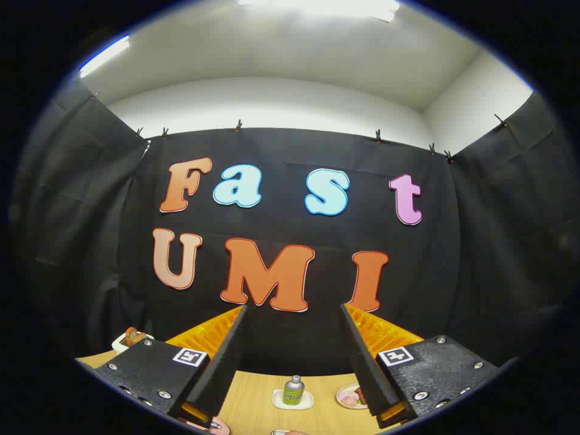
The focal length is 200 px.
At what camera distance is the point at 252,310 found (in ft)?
2.236

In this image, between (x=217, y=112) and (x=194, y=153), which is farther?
(x=217, y=112)

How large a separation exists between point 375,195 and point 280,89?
5.052ft

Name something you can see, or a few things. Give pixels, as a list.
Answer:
- wooden table (256, 402)
- round pinkish dish (215, 426)
- brown band (130, 339)
- green label (293, 390)

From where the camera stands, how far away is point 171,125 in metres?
1.321

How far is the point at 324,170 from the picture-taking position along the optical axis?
0.798 m

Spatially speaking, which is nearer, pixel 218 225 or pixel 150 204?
pixel 218 225

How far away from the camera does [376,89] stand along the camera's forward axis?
5.062ft

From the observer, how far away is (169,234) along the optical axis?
2.598 ft

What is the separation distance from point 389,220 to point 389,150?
0.408 m

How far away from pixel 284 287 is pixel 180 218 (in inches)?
22.71

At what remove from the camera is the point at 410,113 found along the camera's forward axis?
1490 millimetres

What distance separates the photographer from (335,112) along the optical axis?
1437 millimetres

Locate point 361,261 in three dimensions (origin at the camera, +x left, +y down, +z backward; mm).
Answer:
(-268, 190, -691)

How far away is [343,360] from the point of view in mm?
604

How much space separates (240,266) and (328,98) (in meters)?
1.742

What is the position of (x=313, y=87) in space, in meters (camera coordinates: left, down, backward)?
(-0.210, -1.454, -1.522)

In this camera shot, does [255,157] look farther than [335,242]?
Yes
